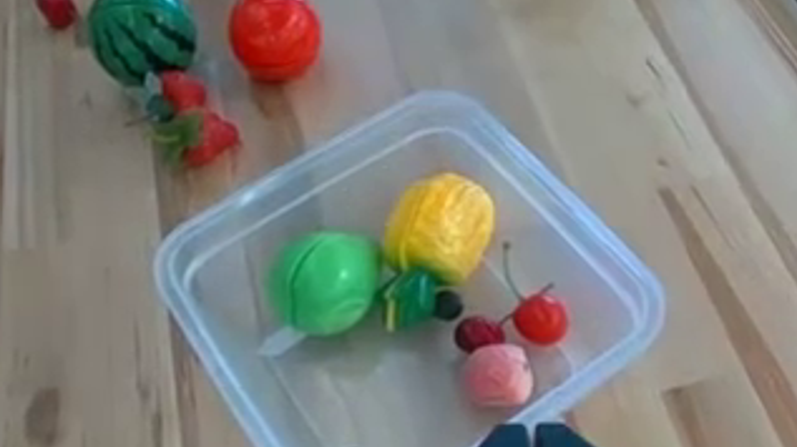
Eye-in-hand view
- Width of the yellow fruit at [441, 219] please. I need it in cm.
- Best guess: 4.7 centimetres.
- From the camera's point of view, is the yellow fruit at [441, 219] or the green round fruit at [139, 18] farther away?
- The green round fruit is deeper.
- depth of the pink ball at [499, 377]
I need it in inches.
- The pink ball at [499, 377] sits about 14.7 inches away.
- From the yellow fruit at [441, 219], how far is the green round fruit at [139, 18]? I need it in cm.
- Approximately 21.3 centimetres.
